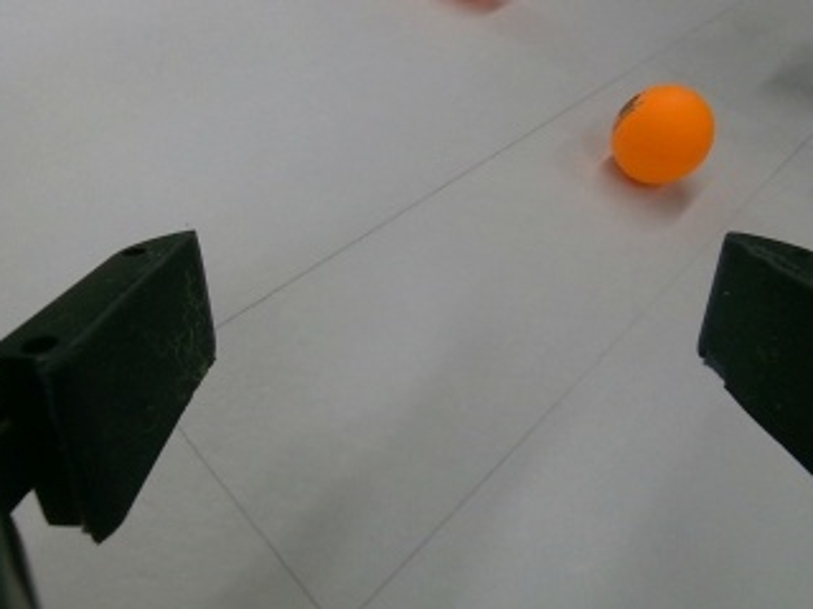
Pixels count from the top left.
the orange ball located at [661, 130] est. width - 38 millimeters
